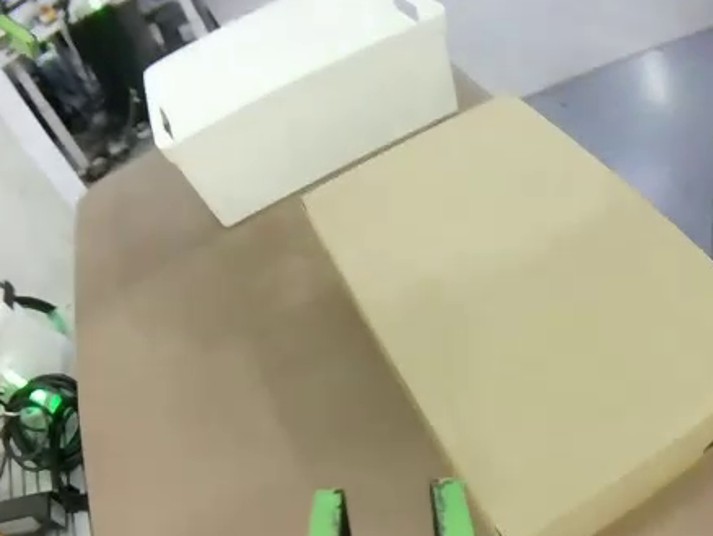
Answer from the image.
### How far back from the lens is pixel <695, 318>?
That's 12.7 in.

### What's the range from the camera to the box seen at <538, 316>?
14.2 in or so.

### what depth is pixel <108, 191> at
About 34.4 in.

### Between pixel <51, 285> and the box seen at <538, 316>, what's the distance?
Close to 75.3 in.

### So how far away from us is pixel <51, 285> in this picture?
It's roughly 73.6 in from the lens.

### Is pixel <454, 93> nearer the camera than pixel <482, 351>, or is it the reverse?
Pixel <482, 351>, by the look of it.

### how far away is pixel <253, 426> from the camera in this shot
20.5 in.

